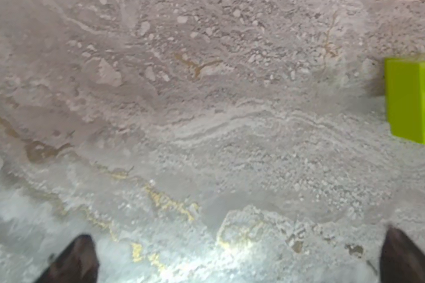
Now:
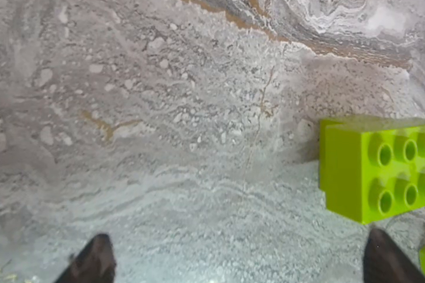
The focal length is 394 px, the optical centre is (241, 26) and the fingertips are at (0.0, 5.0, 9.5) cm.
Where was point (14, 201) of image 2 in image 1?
[132, 123]
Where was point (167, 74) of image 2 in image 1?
[240, 22]
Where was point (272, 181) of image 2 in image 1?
[340, 114]
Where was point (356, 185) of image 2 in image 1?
[416, 111]
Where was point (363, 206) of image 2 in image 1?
[424, 130]
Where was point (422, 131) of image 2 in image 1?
out of view
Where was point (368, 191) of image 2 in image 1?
out of view
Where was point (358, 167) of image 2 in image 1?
[417, 94]
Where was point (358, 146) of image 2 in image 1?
[416, 75]
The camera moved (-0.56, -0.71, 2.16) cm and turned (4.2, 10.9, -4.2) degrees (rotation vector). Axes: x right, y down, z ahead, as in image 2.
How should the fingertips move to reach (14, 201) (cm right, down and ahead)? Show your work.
In image 1: (132, 123)
Lens distortion: small
With the camera's turn undone = (132, 123) rotated by (-4.2, -10.9, 4.2) degrees = (33, 151)
Parallax in y = 151 - 201 = -50 px
Pixels from centre = 151 - 26 = 125 px
Depth = (focal length * move down - pixels from centre * move ahead) / parallax = (394 * (-0.71) - 125 * 2.16) / (-50) = (-279.74 - 270) / (-50) = -549.74 / (-50) = 11.0 cm
Right of the camera: about -6.3 cm
Down from the camera: about 4.6 cm
Offset = (right, down, depth) - fingertips = (-6.3, 4.6, 11.0) - (0.0, 5.0, 9.5) = (-6.3, -0.4, 1.5) cm
Between the fingers? no
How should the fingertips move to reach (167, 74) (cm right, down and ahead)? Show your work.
In image 1: (240, 22)
Lens distortion: small, but non-square pixels can throw off triangulation
Depth by eye: about 14.7 cm
Right of the camera = (x - centre x) * depth / focal length = (167 - 241) * 14.7 / 394 = -2.8 cm
Down from the camera = (y - centre y) * depth / focal length = (74 - 26) * 14.7 / 394 = 1.8 cm
Offset = (right, down, depth) - fingertips = (-2.8, 1.8, 14.7) - (0.0, 5.0, 9.5) = (-2.8, -3.2, 5.2) cm
Between the fingers? no
